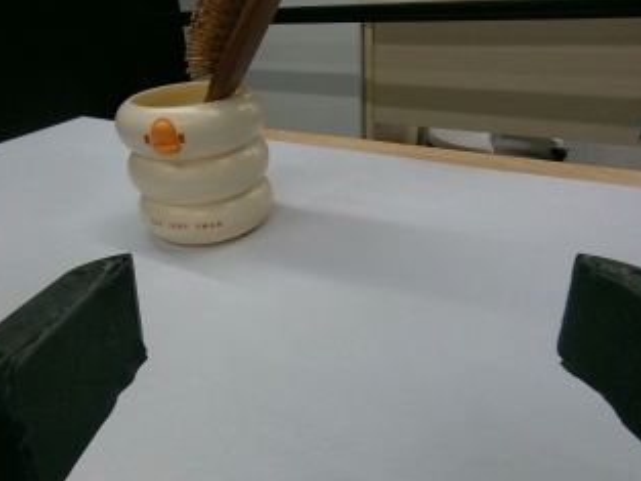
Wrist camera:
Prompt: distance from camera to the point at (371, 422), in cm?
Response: 19 cm

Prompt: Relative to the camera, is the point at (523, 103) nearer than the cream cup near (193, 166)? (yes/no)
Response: No

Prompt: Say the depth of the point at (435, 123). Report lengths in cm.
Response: 149 cm

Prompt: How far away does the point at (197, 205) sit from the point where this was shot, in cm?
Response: 30 cm

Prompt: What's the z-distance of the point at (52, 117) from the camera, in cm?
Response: 144 cm

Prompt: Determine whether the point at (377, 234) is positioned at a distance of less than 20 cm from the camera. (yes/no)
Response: No

